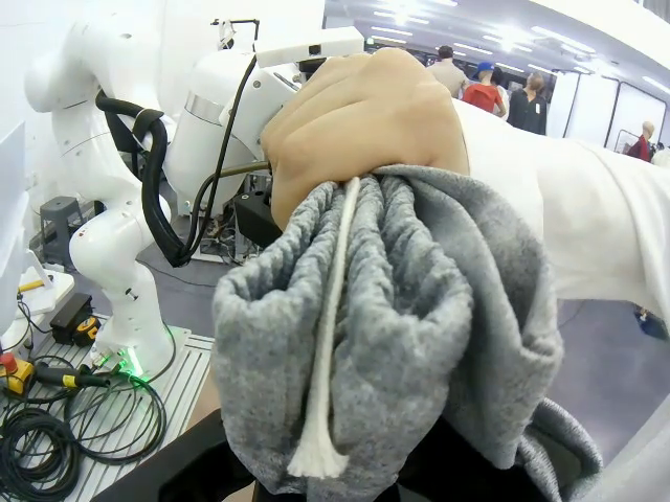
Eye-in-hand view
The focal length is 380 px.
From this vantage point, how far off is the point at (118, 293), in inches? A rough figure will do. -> Looks like 25 inches.
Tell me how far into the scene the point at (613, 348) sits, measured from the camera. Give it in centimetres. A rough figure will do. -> Roughly 215 centimetres from the viewpoint.
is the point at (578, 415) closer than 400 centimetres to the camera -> Yes.
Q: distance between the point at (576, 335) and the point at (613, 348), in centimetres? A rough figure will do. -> Best guess: 34 centimetres.
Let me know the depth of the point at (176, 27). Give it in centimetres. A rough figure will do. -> Maybe 322 centimetres.
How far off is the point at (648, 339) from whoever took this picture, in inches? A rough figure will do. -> The depth is 89 inches.
